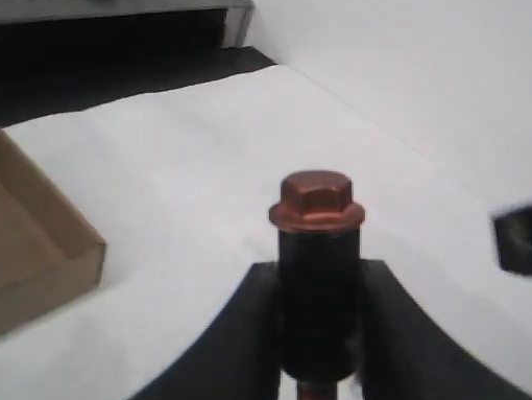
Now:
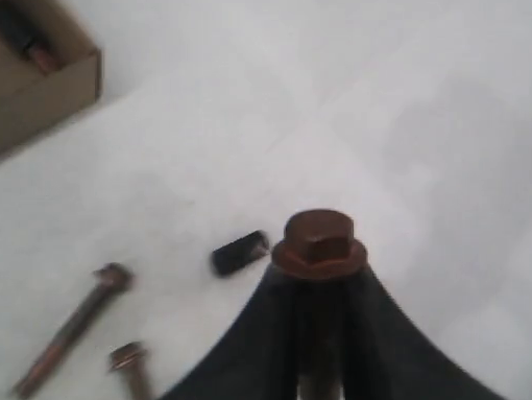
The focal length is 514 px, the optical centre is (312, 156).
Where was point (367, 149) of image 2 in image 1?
hidden
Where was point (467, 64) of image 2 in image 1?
[453, 223]
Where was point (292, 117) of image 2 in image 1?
hidden
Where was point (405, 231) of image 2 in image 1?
hidden
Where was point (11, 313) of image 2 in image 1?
out of view
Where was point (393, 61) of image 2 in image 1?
[388, 221]
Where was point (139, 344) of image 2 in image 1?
out of view
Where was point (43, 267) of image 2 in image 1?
out of view
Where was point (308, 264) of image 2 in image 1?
moved
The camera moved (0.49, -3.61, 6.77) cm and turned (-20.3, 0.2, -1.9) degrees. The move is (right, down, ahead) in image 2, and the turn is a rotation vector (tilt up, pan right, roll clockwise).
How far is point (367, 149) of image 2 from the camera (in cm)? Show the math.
Match in image 1: hidden, so can't triangulate
Depth ≈ 43.3 cm
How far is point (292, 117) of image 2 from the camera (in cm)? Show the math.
Match in image 1: hidden, so can't triangulate
Depth ≈ 41.8 cm
